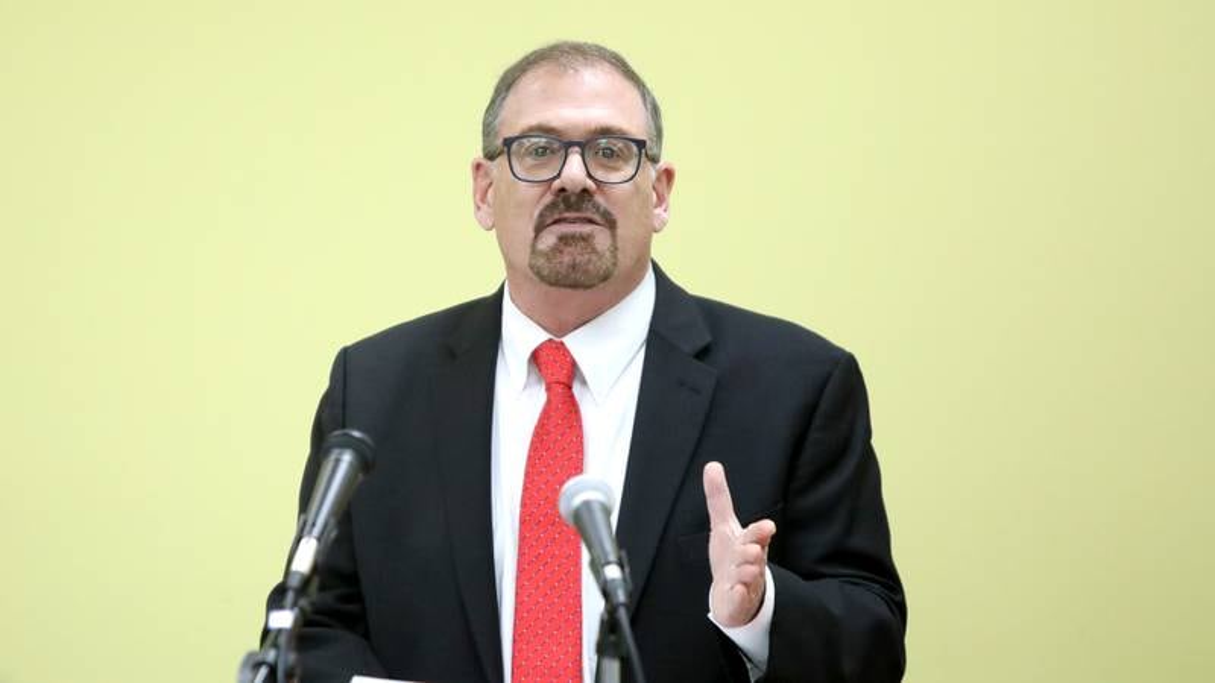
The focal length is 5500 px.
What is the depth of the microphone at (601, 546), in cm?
444.1
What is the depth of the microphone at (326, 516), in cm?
445.2
